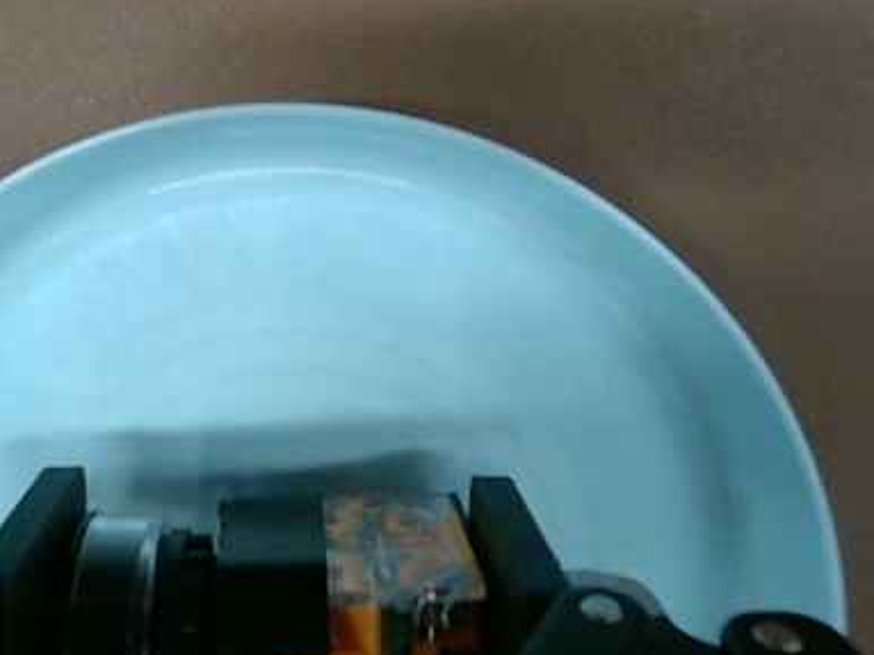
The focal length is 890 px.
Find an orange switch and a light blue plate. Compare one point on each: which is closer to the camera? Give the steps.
Orange switch: pixel (363, 596), depth ≈ 12.8 cm
Light blue plate: pixel (281, 265), depth ≈ 15.4 cm
Compare the depths: 12.8 < 15.4
Closer: orange switch
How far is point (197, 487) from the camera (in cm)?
16.2
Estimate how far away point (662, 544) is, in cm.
15.7
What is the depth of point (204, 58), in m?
0.158
